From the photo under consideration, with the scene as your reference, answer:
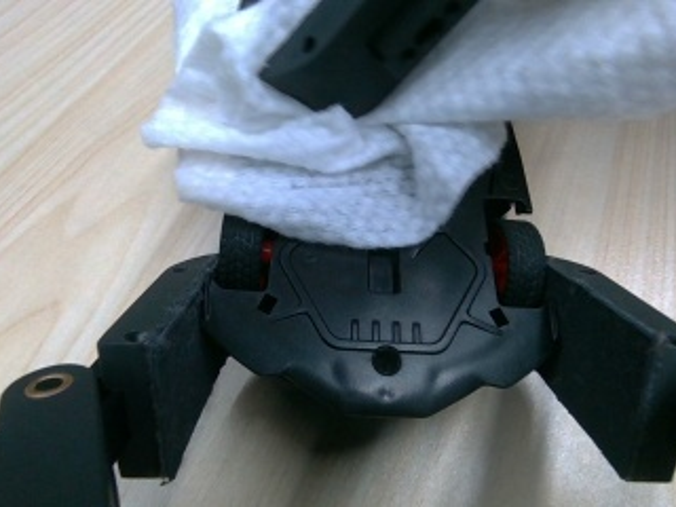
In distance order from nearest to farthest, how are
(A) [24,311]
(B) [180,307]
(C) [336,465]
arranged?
(B) [180,307]
(C) [336,465]
(A) [24,311]

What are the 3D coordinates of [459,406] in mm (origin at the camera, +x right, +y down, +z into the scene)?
(28, 36, 106)

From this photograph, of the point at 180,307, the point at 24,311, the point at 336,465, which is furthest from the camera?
the point at 24,311

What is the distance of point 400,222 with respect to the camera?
0.269 feet

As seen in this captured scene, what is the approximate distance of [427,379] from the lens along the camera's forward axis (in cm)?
7.2

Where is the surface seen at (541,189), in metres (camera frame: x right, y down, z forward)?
(0.061, -0.019, 0.137)

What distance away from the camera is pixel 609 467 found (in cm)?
9.8

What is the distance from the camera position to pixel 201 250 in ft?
0.438

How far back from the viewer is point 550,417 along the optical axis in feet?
0.341

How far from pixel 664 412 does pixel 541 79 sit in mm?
57

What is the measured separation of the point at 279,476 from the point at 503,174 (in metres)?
0.080

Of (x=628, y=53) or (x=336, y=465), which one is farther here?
(x=336, y=465)

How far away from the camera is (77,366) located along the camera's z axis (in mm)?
63

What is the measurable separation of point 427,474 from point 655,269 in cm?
8.1

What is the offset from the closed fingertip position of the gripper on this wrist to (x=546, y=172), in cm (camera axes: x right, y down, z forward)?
(5.5, -3.3, 2.7)

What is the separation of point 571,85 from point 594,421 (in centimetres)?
5.7

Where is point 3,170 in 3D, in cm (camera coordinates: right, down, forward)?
(-11.5, -2.9, 15.6)

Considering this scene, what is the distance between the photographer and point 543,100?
84 mm

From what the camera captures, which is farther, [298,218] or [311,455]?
[311,455]

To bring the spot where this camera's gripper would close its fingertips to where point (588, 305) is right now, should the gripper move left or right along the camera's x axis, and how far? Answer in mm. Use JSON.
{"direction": "right", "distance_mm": 31}

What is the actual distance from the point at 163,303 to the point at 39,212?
10.1 centimetres

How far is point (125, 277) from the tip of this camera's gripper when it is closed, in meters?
0.072

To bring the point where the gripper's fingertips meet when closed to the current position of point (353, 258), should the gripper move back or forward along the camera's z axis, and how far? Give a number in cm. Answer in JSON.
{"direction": "back", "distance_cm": 3.2}

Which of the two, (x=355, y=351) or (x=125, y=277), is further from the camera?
(x=125, y=277)

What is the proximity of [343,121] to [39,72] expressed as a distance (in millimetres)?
161

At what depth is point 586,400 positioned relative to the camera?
0.076 metres

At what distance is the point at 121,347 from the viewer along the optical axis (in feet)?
0.199
